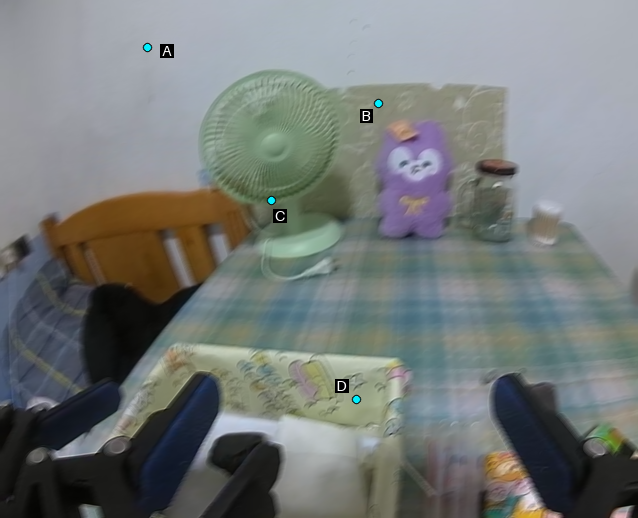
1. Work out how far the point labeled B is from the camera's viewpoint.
58.9 centimetres
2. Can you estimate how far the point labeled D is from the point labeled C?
37.1 centimetres
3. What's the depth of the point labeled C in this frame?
52.6 centimetres
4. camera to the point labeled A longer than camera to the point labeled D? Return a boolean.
true
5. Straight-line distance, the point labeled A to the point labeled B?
59.2 centimetres
